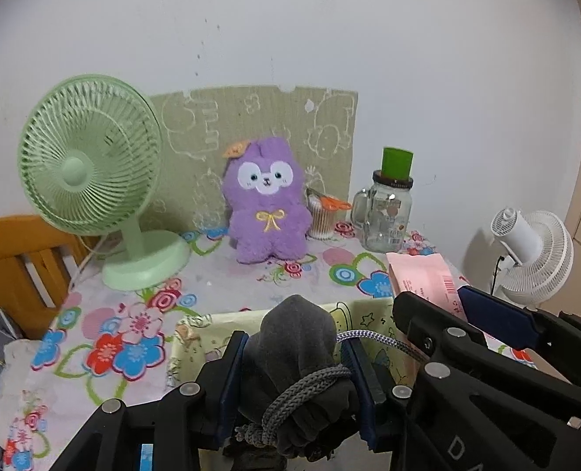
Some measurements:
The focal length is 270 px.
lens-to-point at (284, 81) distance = 44.0 centimeters
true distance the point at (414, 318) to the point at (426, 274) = 4.6 centimeters
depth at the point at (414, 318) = 10.0 centimeters
